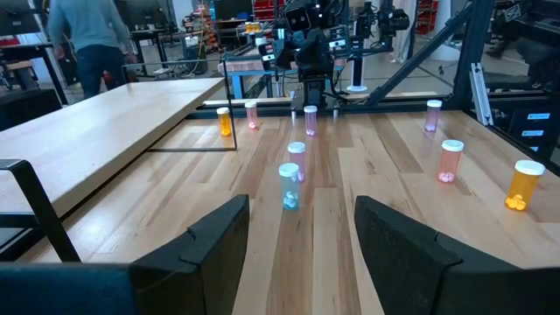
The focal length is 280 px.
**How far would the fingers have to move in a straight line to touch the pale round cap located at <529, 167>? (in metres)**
0.365 m.

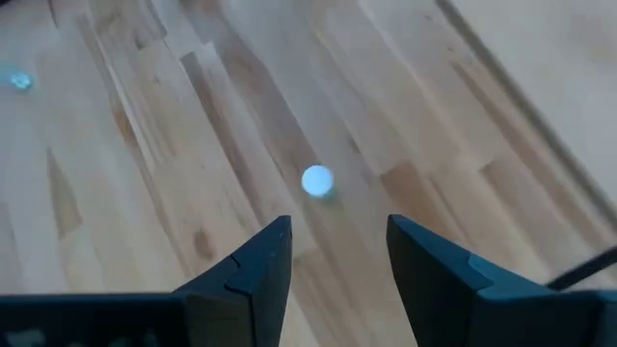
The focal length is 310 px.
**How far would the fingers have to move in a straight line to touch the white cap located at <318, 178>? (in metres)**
0.164 m.

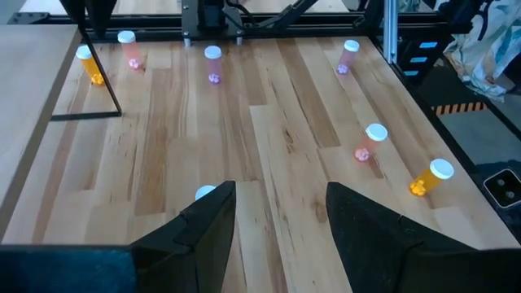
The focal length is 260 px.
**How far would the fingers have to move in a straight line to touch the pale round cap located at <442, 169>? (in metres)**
0.311 m.

